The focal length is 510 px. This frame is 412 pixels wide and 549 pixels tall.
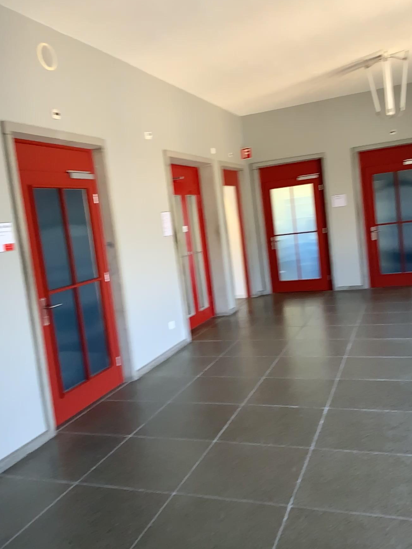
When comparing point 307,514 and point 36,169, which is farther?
point 36,169

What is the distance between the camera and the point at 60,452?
143 inches

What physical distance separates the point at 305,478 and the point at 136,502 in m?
0.97

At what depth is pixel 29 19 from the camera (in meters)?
4.07

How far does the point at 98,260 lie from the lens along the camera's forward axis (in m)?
4.91

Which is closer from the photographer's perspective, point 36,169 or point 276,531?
point 276,531

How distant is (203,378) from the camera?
4.93 metres

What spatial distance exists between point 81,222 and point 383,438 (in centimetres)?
312

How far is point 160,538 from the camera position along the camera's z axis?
2.57m

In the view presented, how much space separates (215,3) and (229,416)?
341cm

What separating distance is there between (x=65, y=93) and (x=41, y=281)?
5.67 feet

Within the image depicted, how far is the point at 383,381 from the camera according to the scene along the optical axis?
170 inches

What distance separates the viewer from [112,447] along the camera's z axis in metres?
3.64

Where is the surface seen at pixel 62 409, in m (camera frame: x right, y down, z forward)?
(-1.17, 1.11, 4.21)

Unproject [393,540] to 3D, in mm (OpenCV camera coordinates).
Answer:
(866, 1229, 2365)

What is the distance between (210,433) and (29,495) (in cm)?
126

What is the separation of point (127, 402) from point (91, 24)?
336 cm

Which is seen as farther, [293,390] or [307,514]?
[293,390]

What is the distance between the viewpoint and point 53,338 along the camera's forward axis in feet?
13.7

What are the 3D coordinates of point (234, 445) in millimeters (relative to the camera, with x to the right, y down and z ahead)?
(191, 1160, 3471)

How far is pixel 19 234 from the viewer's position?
378 cm
